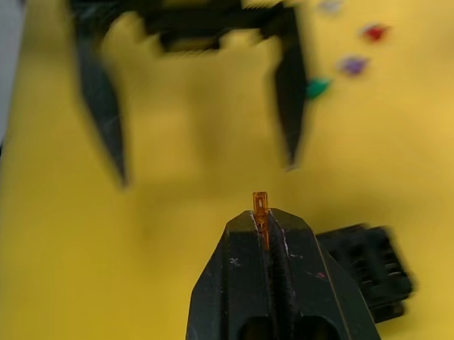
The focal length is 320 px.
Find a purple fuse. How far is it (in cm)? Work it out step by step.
Pixel: (352, 65)
Edges: (343, 59), (364, 69)
Size in pixels = sqrt((364 - 343)^2 + (69 - 59)^2) = 23 px
Actual size ≈ 1.8 cm
Depth = focal length * actual size / size in pixels = 320 * 1.8 / 23 = 25.0 cm
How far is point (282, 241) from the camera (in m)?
0.074
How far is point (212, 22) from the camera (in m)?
0.145
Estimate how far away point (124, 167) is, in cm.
13.6
